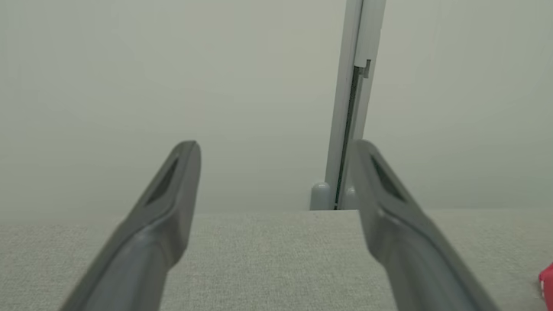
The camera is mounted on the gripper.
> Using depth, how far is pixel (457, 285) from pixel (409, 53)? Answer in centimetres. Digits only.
68.9
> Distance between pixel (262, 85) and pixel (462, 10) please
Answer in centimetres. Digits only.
39.4
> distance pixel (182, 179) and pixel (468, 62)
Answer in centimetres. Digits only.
74.8
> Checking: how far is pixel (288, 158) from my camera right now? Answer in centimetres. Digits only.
76.3
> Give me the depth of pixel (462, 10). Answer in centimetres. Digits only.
65.6
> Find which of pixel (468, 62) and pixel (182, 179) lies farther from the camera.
pixel (468, 62)
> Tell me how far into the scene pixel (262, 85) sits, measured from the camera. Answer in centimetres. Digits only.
69.4
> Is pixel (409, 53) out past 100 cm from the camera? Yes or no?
no
